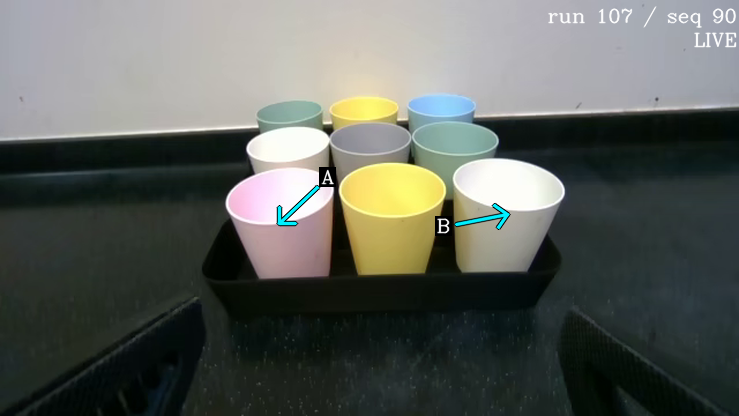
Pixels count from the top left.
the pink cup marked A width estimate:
6.5cm
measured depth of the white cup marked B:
23.8cm
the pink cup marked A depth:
23.8cm
